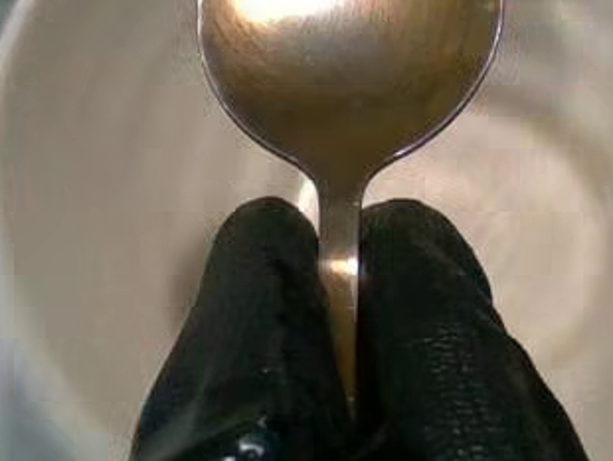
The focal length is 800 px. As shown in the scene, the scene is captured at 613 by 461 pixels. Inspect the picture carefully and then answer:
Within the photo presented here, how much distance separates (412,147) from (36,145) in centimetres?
6.1

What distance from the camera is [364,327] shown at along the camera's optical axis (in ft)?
0.258

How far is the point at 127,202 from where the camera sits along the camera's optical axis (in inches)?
5.98

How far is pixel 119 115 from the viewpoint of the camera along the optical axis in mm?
150

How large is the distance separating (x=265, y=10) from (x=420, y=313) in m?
0.056

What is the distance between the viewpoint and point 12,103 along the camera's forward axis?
122 mm

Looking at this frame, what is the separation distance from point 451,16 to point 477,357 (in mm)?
58

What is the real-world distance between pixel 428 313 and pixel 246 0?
2.33 inches

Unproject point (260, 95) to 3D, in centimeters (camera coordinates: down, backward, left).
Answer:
(-1.9, -11.2, 0.7)

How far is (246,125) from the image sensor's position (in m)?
0.112

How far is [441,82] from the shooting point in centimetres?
11.0

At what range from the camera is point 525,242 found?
0.547 feet

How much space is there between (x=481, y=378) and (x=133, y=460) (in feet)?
0.097

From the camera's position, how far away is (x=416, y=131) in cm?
10.9

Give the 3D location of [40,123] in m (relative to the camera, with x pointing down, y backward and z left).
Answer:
(-0.017, -0.129, 0.043)

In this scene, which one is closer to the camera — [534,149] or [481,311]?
[481,311]

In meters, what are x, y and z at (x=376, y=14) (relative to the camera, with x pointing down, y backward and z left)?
(-0.030, -0.111, -0.010)

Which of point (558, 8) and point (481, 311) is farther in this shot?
point (558, 8)

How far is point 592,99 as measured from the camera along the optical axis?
0.556ft

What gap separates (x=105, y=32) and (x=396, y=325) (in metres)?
0.093
